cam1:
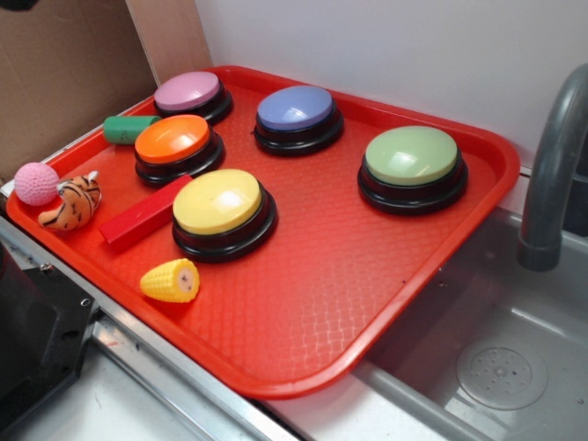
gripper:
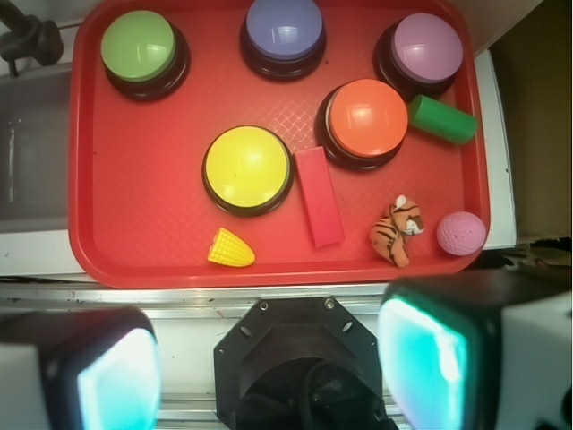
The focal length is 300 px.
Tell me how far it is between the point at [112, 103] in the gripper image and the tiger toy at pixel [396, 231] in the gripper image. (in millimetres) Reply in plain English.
Looks like 299 mm.
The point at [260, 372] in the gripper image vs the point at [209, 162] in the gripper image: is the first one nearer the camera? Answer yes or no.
yes
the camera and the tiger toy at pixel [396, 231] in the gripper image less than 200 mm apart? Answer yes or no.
no
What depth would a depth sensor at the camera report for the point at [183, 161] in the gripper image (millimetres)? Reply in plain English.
289 mm or so.
